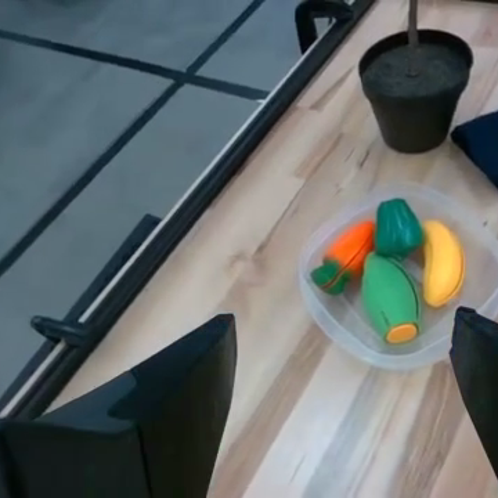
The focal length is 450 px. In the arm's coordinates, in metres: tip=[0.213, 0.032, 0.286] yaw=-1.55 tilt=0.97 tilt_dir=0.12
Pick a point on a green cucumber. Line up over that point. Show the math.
Green cucumber: at (390, 293)
Spot straight below the gripper: (370, 496)
Offset right in the image: about 0.033 m
Offset up in the image: about 0.152 m
Image right, in the arm's axes = (cos(yaw), sin(yaw)) = (cos(-1.55), sin(-1.55)) = (0.021, -1.000)
Image up, in the arm's axes = (-sin(yaw), cos(yaw)) = (1.000, 0.021)
Move = offset right * image right + offset up * image up = 0.033 * (0.021, -1.000) + 0.152 * (1.000, 0.021) = (0.153, -0.030) m
Target = tip + move = (0.213, 0.032) + (0.153, -0.030) = (0.366, 0.002) m
Distance to move = sqrt(0.153^2 + (-0.030)^2) = 0.156 m
Lined up before moving (within 0.02 m)? 0.156 >= 0.02, so no
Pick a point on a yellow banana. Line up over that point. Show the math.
Yellow banana: at (443, 263)
Spot straight below the gripper: (370, 496)
Offset right in the image: about 0.086 m
Offset up in the image: about 0.185 m
Image right, in the arm's axes = (cos(yaw), sin(yaw)) = (cos(-1.55), sin(-1.55)) = (0.021, -1.000)
Image up, in the arm's axes = (-sin(yaw), cos(yaw)) = (1.000, 0.021)
Move = offset right * image right + offset up * image up = 0.086 * (0.021, -1.000) + 0.185 * (1.000, 0.021) = (0.187, -0.082) m
Target = tip + move = (0.213, 0.032) + (0.187, -0.082) = (0.400, -0.050) m
Distance to move = sqrt(0.187^2 + (-0.082)^2) = 0.204 m
Lined up before moving (within 0.02 m)? 0.204 >= 0.02, so no
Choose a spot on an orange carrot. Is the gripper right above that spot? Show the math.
Orange carrot: at (349, 252)
Spot straight below the gripper: (370, 496)
Offset right in the image: about 0.000 m
Offset up in the image: about 0.206 m
Image right, in the arm's axes = (cos(yaw), sin(yaw)) = (cos(-1.55), sin(-1.55)) = (0.021, -1.000)
Image up, in the arm's axes = (-sin(yaw), cos(yaw)) = (1.000, 0.021)
Move = offset right * image right + offset up * image up = 0.000 * (0.021, -1.000) + 0.206 * (1.000, 0.021) = (0.206, 0.004) m
Target = tip + move = (0.213, 0.032) + (0.206, 0.004) = (0.419, 0.036) m
Distance to move = sqrt(0.206^2 + 0.004^2) = 0.206 m
Lined up (within 0.02 m)? 0.206 >= 0.02, so no
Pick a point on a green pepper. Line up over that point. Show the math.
Green pepper: at (399, 224)
Spot straight below the gripper: (370, 496)
Offset right in the image: about 0.049 m
Offset up in the image: about 0.219 m
Image right, in the arm's axes = (cos(yaw), sin(yaw)) = (cos(-1.55), sin(-1.55)) = (0.021, -1.000)
Image up, in the arm's axes = (-sin(yaw), cos(yaw)) = (1.000, 0.021)
Move = offset right * image right + offset up * image up = 0.049 * (0.021, -1.000) + 0.219 * (1.000, 0.021) = (0.220, -0.044) m
Target = tip + move = (0.213, 0.032) + (0.220, -0.044) = (0.433, -0.012) m
Distance to move = sqrt(0.220^2 + (-0.044)^2) = 0.224 m
Lined up before moving (within 0.02 m)? 0.224 >= 0.02, so no
